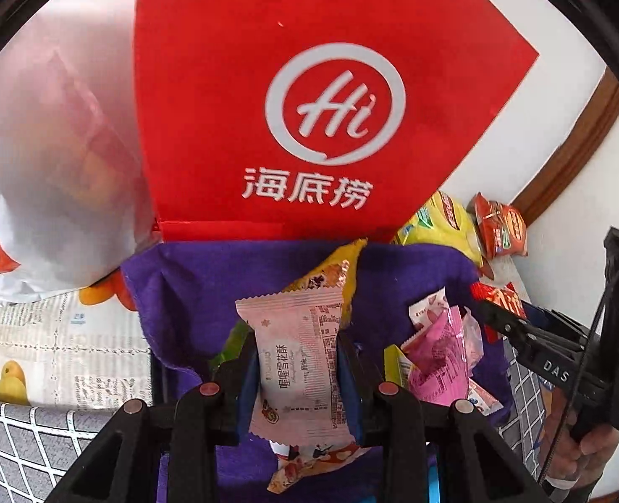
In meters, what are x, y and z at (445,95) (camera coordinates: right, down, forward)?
(0.087, -0.100, 0.125)

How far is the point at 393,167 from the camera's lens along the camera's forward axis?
177 millimetres

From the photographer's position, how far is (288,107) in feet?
0.42

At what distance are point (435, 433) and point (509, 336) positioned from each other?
14.0 centimetres

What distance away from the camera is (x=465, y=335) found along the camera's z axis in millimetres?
212

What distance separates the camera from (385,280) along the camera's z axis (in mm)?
259

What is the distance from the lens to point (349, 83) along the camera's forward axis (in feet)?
0.39

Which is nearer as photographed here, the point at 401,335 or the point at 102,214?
the point at 102,214

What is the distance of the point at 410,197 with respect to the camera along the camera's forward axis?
0.678 ft

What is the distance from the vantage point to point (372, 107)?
13.5 centimetres

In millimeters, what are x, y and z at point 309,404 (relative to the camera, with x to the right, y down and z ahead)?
(1, 64, 96)

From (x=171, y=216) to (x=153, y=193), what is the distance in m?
0.03

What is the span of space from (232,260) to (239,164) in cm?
8.1

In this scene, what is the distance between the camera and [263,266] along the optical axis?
21.4 centimetres

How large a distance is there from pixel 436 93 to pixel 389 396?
0.16 meters

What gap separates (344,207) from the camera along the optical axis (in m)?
0.20

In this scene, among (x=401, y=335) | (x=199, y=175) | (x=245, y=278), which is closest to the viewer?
(x=199, y=175)

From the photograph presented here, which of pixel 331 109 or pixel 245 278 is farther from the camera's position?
pixel 245 278

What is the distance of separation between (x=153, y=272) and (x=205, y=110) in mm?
118

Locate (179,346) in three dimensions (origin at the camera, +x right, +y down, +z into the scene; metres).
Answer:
(-0.090, 0.064, 0.153)

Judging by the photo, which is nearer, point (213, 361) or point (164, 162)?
point (164, 162)

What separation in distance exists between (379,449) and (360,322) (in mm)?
117

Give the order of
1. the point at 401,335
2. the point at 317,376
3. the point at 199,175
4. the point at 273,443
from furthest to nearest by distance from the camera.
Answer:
the point at 401,335
the point at 199,175
the point at 273,443
the point at 317,376
